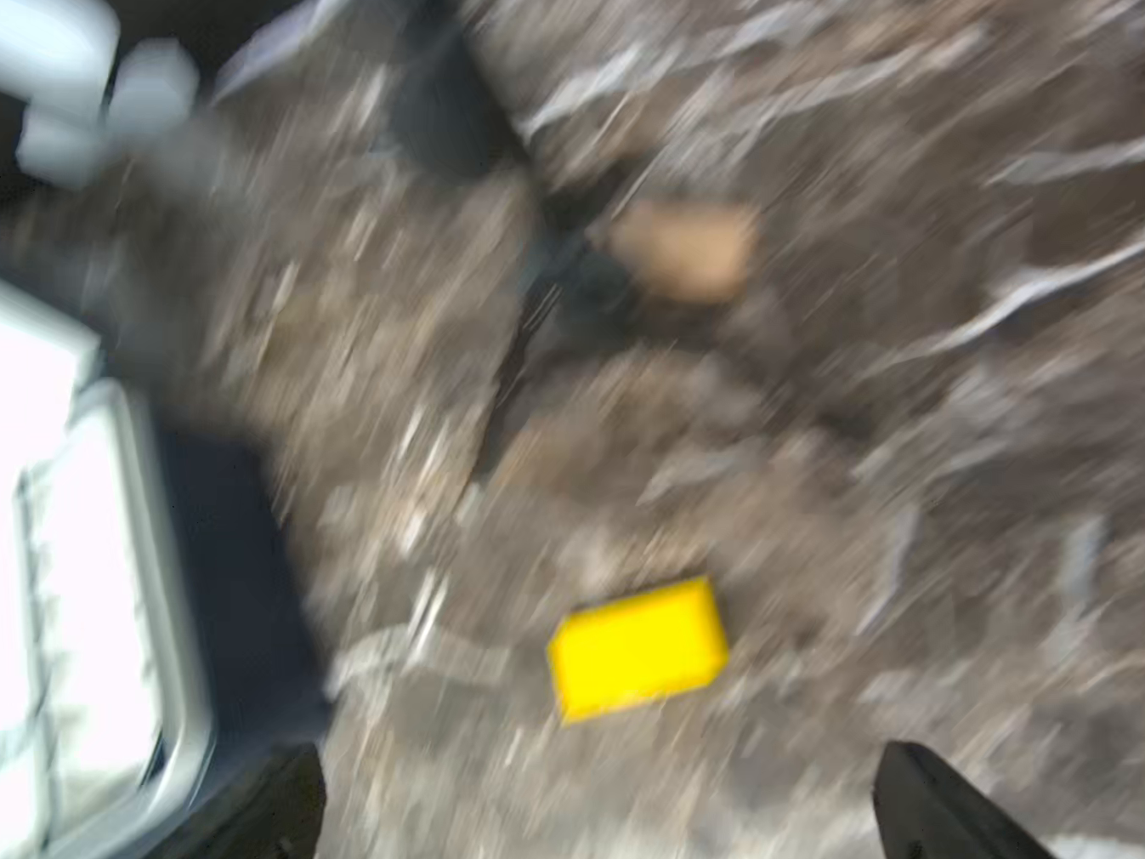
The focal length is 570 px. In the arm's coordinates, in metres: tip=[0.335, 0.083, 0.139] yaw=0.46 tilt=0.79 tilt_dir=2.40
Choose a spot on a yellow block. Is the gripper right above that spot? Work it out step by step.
Yellow block: at (639, 649)
Going straight down, the gripper lands at: (705, 680)
Gap right in the image ≈ -0.023 m
Gap up in the image ≈ 0.009 m
Image right, in the arm's axes = (cos(yaw), sin(yaw)) = (cos(0.46), sin(0.46)) = (0.896, 0.444)
Image up, in the arm's axes = (-sin(yaw), cos(yaw)) = (-0.444, 0.896)
Move = gap right · image right + gap up · image up = -0.023 · (0.896, 0.444) + 0.009 · (-0.444, 0.896) = (-0.025, -0.002) m
Goal = tip + move = (0.335, 0.083) + (-0.025, -0.002) = (0.310, 0.081) m
Distance to move = √((-0.025)² + (-0.002)²) = 0.025 m
Lined up (within 0.02 m)? 0.025 ≥ 0.02, so no
